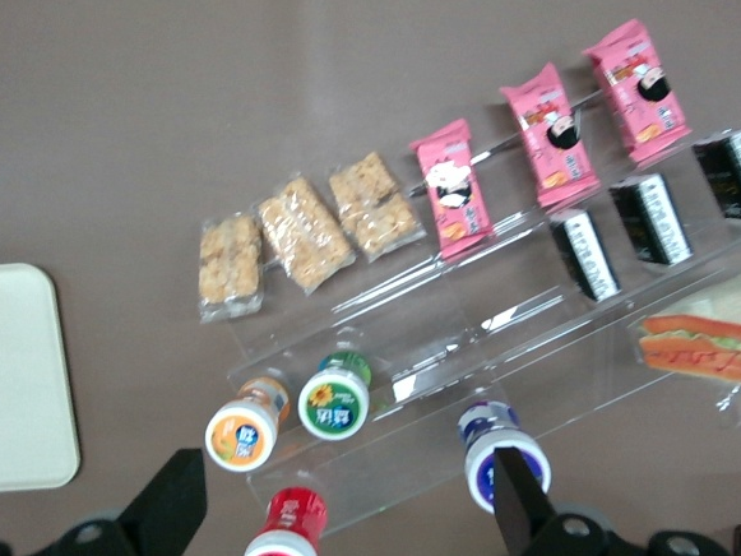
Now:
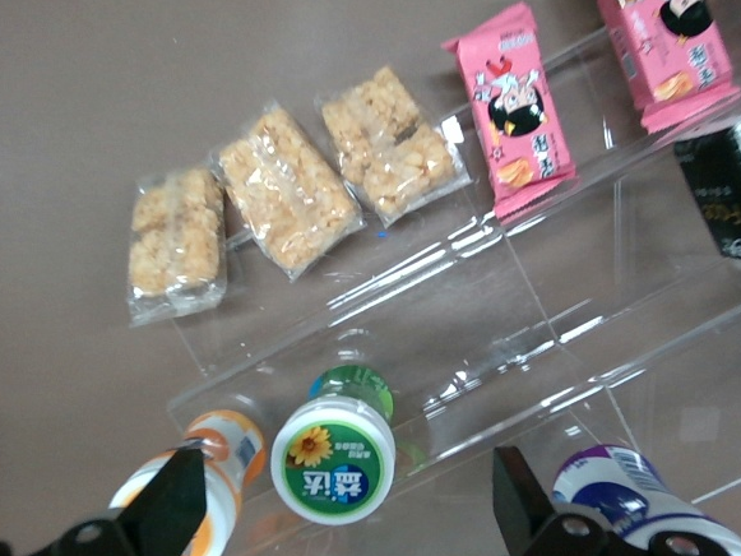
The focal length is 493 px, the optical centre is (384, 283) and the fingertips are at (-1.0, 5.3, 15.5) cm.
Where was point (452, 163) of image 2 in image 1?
[413, 223]
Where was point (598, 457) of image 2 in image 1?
[482, 406]
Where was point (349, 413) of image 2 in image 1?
[343, 377]
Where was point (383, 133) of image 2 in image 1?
[369, 199]
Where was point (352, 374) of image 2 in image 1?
[345, 357]
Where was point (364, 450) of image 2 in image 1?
[350, 398]
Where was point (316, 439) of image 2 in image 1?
[325, 391]
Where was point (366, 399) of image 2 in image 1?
[353, 371]
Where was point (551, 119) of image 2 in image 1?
[477, 197]
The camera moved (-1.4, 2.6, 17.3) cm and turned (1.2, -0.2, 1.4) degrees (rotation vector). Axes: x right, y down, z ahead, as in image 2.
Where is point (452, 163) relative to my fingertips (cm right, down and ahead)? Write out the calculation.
Match in image 1: (413, 223)
Lens distortion: small
With the camera's turn undone = (413, 223) rotated by (-1.2, 0.2, -1.4) degrees = (413, 233)
Disparity in y = 233 - 163 = 70 px
Pixels from centre = 233 - 283 = -50 px
Depth = (focal length × move down - pixels from centre × move ahead) / disparity = (493 × 2.6 - (-50) × 17.3) / 70 = (1281.8 - (-865)) / 70 = 2146.8 / 70 = 30.7 cm
Right of the camera = (x - centre x) × depth / focal length = (452 - 384) × 30.7 / 493 = 4.2 cm
Down from the camera = (y - centre y) × depth / focal length = (163 - 283) × 30.7 / 493 = -7.5 cm
From the fingertips = (right, down, depth) - fingertips = (4.2, -7.5, 30.7) - (-1.0, 5.3, 15.5) = (5.2, -12.8, 15.2) cm
Would closing now pinch that exact spot? no
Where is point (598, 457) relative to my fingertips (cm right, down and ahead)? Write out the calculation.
Match in image 1: (482, 406)
Lens distortion: small
With the camera's turn undone = (482, 406) rotated by (-1.2, 0.2, -1.4) degrees = (487, 415)
Disparity in x = 487 - 598 = -111 px
Pixels from centre = 487 - 384 = 103 px
Depth = (focal length × move right - pixels from centre × move ahead) / disparity = (493 × (-1.4) - 103 × 17.3) / (-111) = (-690.2 - 1781.9) / (-111) = -2472.1 / (-111) = 22.3 cm
Right of the camera = (x - centre x) × depth / focal length = (598 - 384) × 22.3 / 493 = 9.7 cm
Down from the camera = (y - centre y) × depth / focal length = (457 - 283) × 22.3 / 493 = 7.9 cm
From the fingertips = (right, down, depth) - fingertips = (9.7, 7.9, 22.3) - (-1.0, 5.3, 15.5) = (10.7, 2.6, 6.8) cm
Would closing now pinch that exact spot? no
